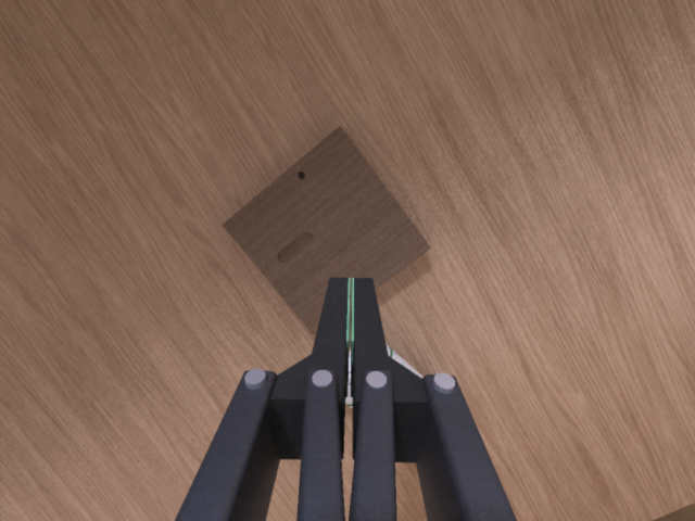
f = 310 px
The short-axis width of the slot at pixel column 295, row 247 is 0.01m.
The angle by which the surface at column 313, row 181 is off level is 0 deg.
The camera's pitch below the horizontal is 80 deg.
